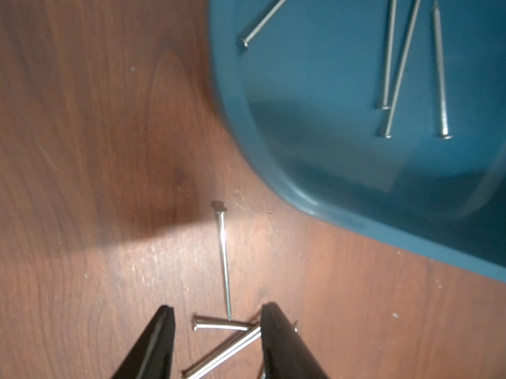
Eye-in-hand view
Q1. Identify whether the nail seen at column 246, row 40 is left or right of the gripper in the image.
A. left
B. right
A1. B. right

